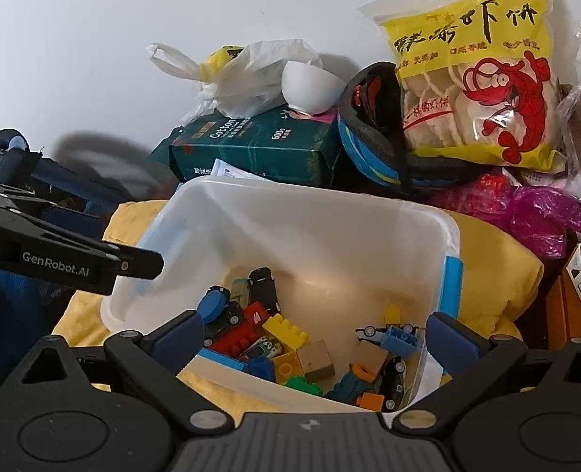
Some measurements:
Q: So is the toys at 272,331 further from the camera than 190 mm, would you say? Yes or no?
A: yes
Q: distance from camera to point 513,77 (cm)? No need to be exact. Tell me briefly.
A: Seen from the camera, point 513,77 lies at a depth of 31 cm.
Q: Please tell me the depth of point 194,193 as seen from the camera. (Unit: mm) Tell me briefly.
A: The range from the camera to point 194,193 is 362 mm.
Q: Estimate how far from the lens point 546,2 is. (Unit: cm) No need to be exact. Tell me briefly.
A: Point 546,2 is at a depth of 28 cm.
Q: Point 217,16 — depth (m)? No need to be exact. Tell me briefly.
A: Point 217,16 sits 0.56 m from the camera.
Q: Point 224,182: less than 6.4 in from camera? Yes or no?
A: no
